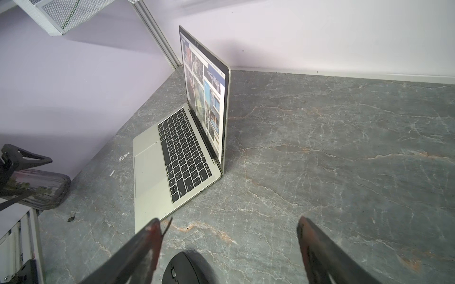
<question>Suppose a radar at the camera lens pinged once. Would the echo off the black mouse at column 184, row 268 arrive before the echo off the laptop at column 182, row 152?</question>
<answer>yes</answer>
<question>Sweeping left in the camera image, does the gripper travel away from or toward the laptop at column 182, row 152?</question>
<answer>toward</answer>
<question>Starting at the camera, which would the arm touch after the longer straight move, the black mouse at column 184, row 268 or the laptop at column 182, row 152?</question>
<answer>the laptop</answer>
